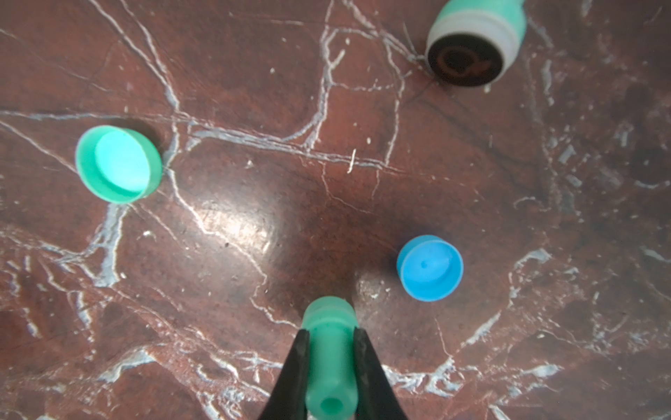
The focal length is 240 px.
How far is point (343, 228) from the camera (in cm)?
10.3
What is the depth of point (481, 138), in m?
0.096
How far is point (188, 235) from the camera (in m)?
0.102
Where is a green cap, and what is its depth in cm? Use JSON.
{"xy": [118, 164], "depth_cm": 9.2}
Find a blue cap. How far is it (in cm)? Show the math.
Position in the image: (429, 268)
Opposite edges: (400, 254), (458, 284)
Apparent span = √((458 - 400)² + (284 - 254)²) = 65 px
Actual span ≈ 2.8 cm
Depth = focal length · actual span / apparent span = 240 · 2.8 / 65 = 10.3 cm
